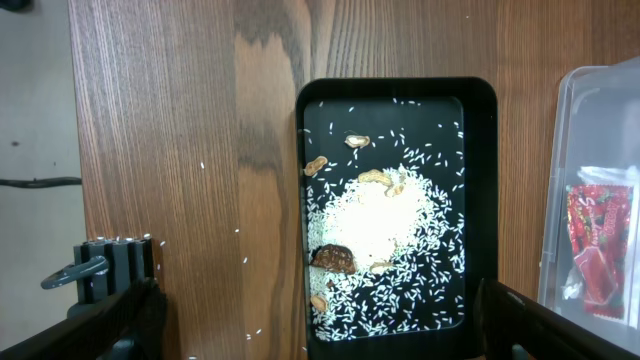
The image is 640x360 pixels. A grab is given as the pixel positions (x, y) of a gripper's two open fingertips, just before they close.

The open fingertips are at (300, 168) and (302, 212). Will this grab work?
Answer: No

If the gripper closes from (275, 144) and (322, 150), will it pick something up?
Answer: Yes

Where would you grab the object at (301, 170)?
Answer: [[287, 195], [316, 193]]

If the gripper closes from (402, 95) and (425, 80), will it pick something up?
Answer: No

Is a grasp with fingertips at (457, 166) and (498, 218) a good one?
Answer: Yes

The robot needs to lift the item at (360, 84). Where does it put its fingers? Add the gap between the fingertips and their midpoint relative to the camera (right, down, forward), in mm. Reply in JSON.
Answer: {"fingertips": [[409, 74], [418, 101]], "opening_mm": 28, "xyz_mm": [92, -91, 318]}

